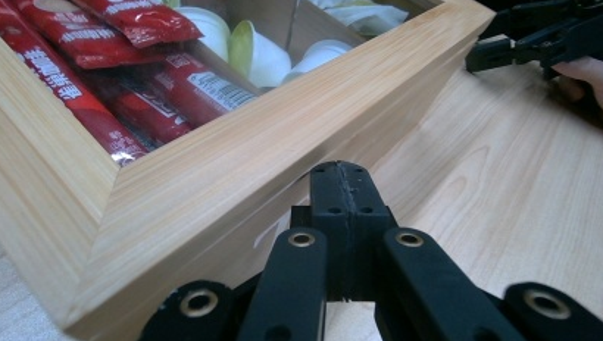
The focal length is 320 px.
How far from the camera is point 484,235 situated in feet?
0.65

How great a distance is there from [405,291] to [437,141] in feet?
0.68

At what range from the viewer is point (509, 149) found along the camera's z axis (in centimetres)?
25.7

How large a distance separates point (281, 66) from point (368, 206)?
0.384 feet

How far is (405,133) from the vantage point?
0.22 metres

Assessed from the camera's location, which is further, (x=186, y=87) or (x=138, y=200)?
(x=186, y=87)

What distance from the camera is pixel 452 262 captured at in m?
0.06

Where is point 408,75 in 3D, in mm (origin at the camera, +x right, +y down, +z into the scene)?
(41, -36, 121)

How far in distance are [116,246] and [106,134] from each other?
4.6 cm

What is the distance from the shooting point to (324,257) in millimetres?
66

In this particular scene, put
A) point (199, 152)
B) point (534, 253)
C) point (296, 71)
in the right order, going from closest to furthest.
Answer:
point (199, 152) < point (296, 71) < point (534, 253)

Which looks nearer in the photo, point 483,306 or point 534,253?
point 483,306

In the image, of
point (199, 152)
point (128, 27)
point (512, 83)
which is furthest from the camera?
point (512, 83)

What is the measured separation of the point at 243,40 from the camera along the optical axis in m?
0.16

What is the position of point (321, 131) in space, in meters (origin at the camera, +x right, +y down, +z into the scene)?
(0.006, -0.011, 0.093)

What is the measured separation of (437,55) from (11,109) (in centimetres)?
14.5

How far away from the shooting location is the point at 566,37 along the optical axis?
255 mm

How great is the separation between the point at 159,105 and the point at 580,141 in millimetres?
353

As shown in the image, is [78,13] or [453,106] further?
[453,106]

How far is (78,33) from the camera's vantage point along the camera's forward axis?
10.7 centimetres

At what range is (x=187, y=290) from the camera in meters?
0.06

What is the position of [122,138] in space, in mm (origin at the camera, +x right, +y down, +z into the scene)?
(-53, -9, 96)

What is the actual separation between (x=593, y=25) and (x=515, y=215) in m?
0.17
